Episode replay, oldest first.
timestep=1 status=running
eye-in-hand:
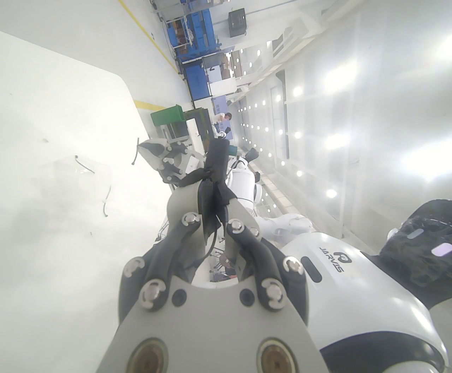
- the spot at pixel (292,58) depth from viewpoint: 514 cm
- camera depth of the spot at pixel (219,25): 445 cm
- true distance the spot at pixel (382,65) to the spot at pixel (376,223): 351 cm
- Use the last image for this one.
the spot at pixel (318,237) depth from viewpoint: 46 cm
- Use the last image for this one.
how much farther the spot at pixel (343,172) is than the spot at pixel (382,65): 121 cm
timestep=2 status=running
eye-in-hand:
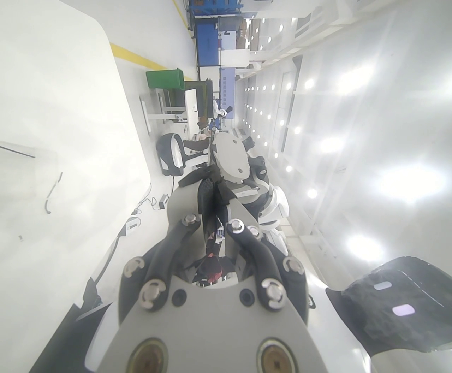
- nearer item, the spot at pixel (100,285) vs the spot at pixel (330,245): the spot at pixel (100,285)
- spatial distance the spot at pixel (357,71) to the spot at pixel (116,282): 596 cm
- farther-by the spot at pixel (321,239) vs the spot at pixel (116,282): 331 cm
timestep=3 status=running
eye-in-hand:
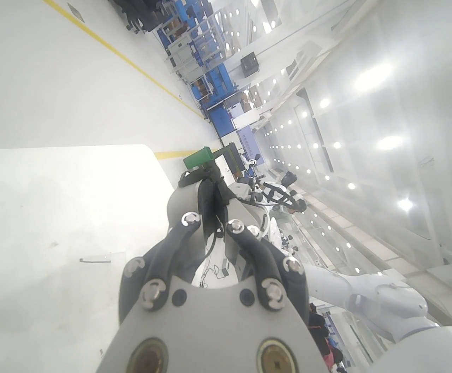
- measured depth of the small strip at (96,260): 33 cm
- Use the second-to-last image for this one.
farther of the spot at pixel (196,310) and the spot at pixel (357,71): the spot at pixel (357,71)
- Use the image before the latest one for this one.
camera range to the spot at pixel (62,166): 36 cm
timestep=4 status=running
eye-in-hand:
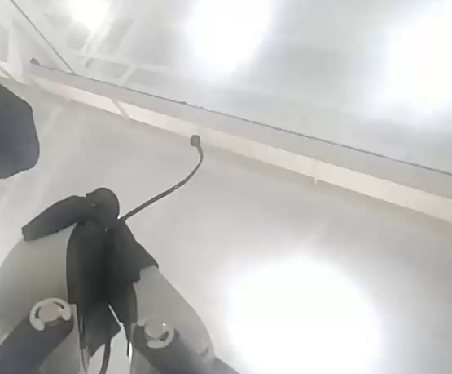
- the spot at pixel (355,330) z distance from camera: 446 cm
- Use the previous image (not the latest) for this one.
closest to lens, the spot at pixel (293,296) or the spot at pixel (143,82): the spot at pixel (293,296)
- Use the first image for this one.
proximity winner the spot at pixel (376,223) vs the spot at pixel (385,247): the spot at pixel (385,247)
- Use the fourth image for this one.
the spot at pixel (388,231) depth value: 462 cm
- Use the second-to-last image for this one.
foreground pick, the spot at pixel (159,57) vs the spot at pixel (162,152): the spot at pixel (162,152)
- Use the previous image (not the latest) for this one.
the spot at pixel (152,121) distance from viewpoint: 231 cm
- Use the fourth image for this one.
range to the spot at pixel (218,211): 445 cm
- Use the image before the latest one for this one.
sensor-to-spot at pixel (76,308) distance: 27 cm
